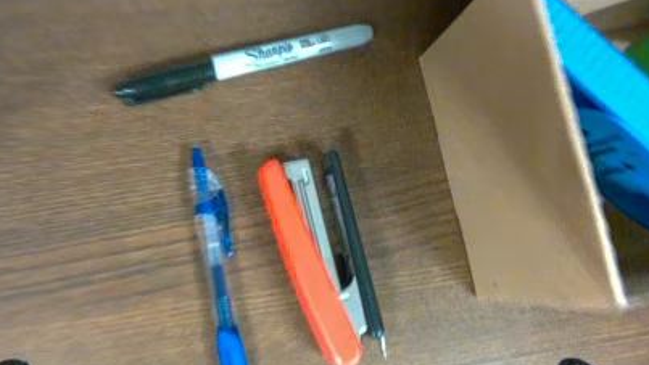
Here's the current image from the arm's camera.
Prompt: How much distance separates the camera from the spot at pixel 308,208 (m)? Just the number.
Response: 0.252

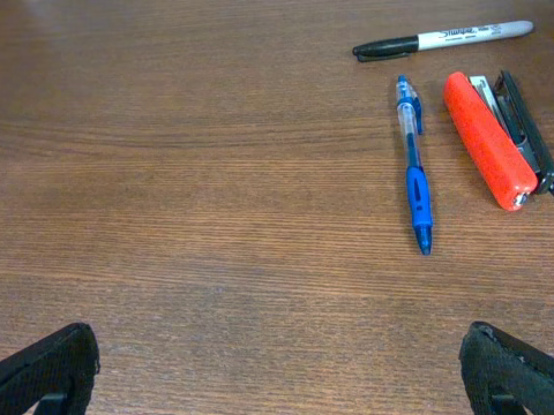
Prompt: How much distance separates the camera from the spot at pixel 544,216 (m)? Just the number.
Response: 0.208

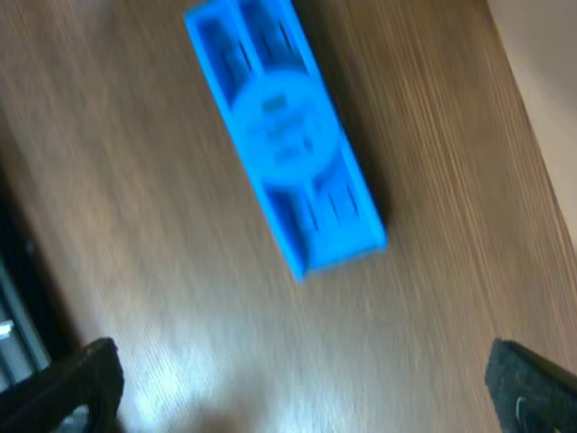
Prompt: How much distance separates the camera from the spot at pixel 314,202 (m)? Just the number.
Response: 0.209

